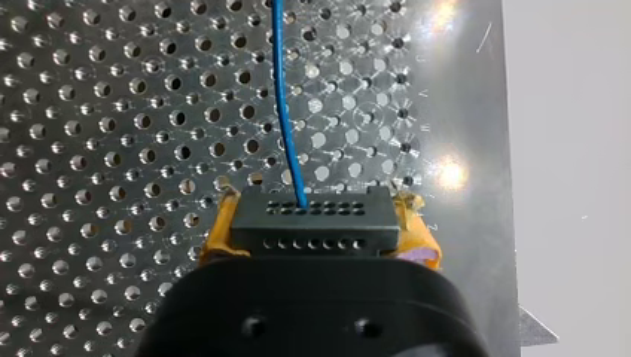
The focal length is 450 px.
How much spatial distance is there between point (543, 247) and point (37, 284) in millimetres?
316

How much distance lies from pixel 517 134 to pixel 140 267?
250 mm

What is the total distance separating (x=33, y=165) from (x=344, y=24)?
0.658ft

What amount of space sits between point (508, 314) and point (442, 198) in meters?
0.088

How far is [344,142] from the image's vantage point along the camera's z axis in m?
0.278

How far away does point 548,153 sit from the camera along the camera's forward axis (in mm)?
284

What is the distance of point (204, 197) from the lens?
0.277 m

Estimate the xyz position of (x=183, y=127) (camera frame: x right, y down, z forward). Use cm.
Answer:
(-7.9, -3.8, 26.6)

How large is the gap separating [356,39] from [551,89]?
126mm

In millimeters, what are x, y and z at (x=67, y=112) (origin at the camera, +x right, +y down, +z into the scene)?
(-145, -46, 261)

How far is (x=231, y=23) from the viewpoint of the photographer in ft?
0.860

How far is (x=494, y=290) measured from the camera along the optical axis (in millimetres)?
290

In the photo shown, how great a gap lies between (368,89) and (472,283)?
14.0 centimetres

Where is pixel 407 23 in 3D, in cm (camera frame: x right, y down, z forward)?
(5.3, -10.0, 26.7)

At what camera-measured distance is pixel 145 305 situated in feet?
0.936

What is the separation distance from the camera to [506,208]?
0.284 m

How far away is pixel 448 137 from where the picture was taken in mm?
279

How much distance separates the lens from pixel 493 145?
11.03 inches
